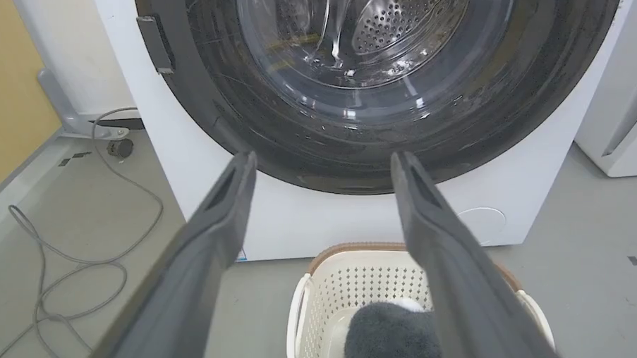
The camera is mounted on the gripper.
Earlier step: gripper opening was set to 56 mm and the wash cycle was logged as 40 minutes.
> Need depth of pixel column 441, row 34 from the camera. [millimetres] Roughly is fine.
425
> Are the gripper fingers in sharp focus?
No, the gripper fingers look blurry compared with the scene behind them.
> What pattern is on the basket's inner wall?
The basket's inner wall is covered in rows of small holes.
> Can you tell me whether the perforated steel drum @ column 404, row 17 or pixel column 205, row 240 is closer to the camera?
pixel column 205, row 240
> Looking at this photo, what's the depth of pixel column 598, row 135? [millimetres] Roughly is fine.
782
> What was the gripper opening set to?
56 mm
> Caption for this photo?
Gripper above a laundry basket by a washing machine
